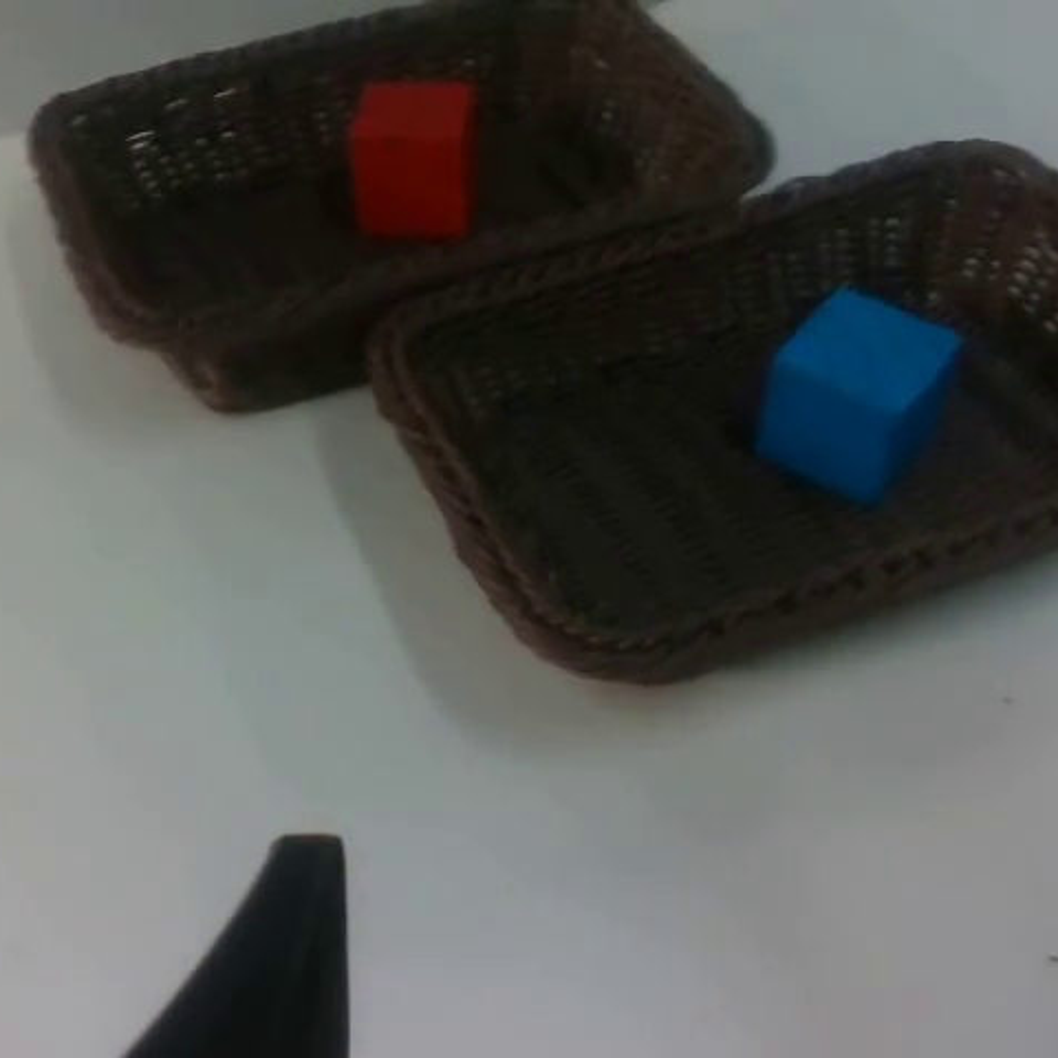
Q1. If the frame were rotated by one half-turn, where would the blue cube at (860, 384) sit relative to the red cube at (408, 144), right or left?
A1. left

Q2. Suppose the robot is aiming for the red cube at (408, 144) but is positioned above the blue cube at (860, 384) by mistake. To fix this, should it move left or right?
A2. left

